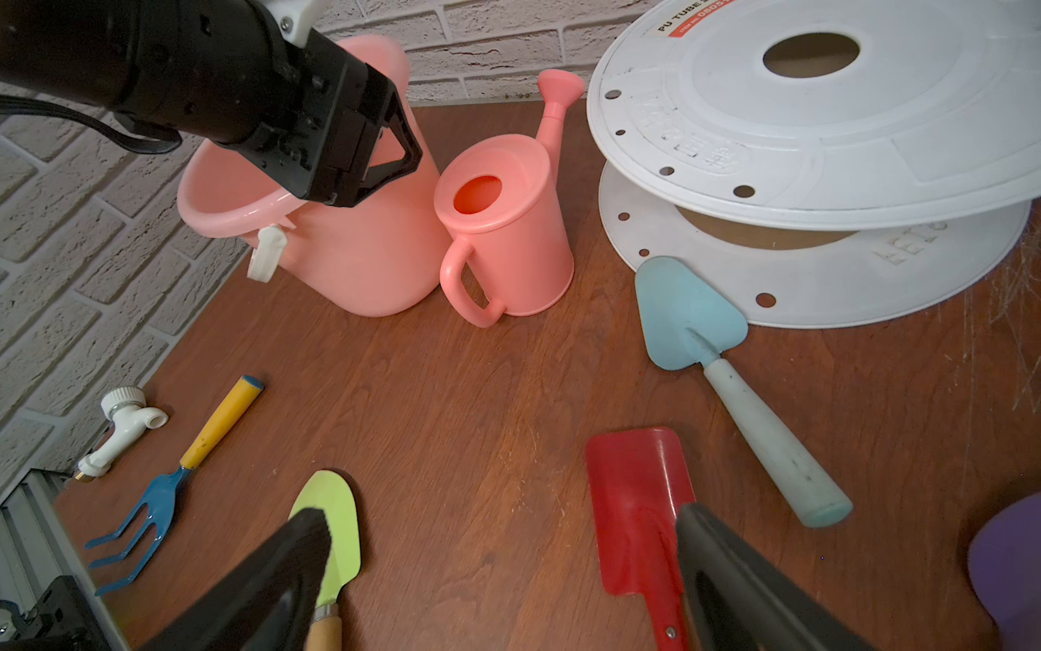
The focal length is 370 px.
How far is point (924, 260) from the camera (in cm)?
25.6
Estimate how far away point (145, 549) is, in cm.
37.2
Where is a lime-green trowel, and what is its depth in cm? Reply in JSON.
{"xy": [327, 493], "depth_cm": 32.6}
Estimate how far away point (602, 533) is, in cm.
24.0
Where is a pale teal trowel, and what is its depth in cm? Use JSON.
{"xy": [692, 321], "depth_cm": 28.4}
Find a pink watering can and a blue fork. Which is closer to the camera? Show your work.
Pink watering can: at (496, 204), depth ≈ 26.2 cm
Blue fork: at (157, 500), depth ≈ 38.7 cm
Compare the depths: 26.2 < 38.7
Closer to the camera: pink watering can
